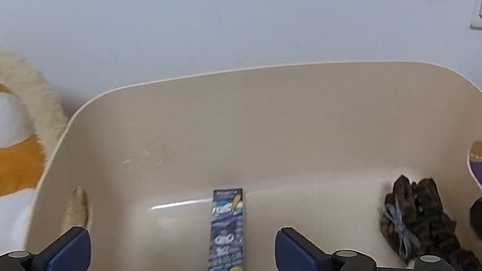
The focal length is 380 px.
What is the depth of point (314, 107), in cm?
28.4
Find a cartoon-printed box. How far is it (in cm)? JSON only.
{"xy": [226, 264], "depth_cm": 25.5}
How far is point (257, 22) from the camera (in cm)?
35.8
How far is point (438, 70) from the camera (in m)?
0.248
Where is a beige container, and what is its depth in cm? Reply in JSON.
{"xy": [288, 124], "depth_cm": 29.3}
